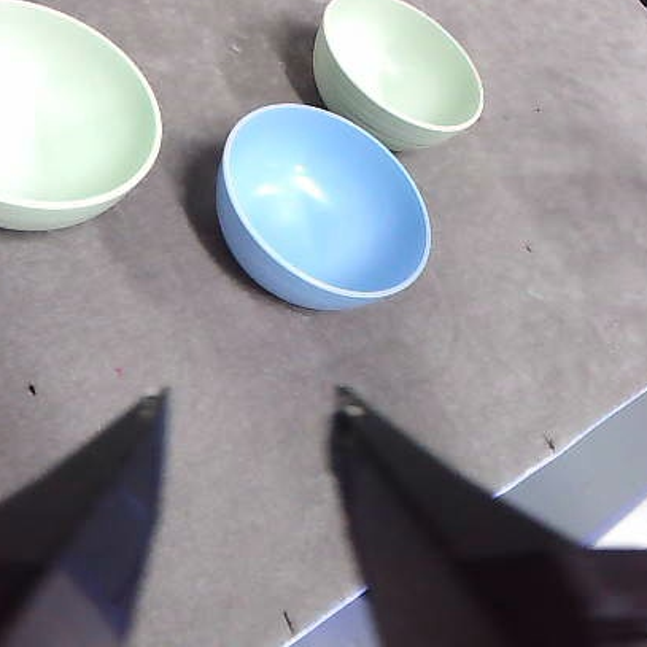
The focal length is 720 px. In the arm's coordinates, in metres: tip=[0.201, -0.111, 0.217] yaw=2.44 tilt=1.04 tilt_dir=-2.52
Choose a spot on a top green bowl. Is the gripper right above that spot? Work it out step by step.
Top green bowl: pixel (21, 115)
Spot straight below the gripper: (48, 626)
Error right in the picture ≈ -0.059 m
Error up in the picture ≈ 0.259 m
Picture right, in the arm's axes = (cos(yaw), sin(yaw)) = (cos(2.44), sin(2.44)) = (-0.764, 0.645)
Picture up, in the arm's axes = (-sin(yaw), cos(yaw)) = (-0.645, -0.764)
Move = error right × picture right + error up × picture up = -0.059 × (-0.764, 0.645) + 0.259 × (-0.645, -0.764) = (-0.122, -0.236) m
New position = tip + move = (0.201, -0.111) + (-0.122, -0.236) = (0.079, -0.347) m
Distance to move = √((-0.122)² + (-0.236)²) = 0.266 m
Lined up (within 0.02 m)? 0.266 ≥ 0.02, so no
